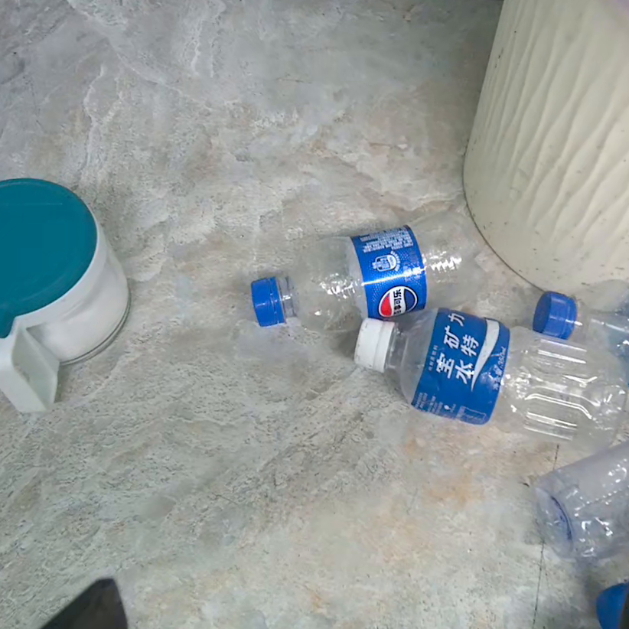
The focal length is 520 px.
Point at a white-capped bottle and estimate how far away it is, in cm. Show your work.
Pixel: (477, 372)
Edges: (357, 340), (622, 406)
Size in pixels = √((622 − 357)² + (406 − 340)²) = 273 px
Physical size ≈ 16.0 cm
Depth = focal length × physical size ÷ size in pixels = 520 × 16.0 ÷ 273 = 30.5 cm
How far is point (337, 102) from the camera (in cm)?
47.4
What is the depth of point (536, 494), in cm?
33.1
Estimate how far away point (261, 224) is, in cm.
40.4
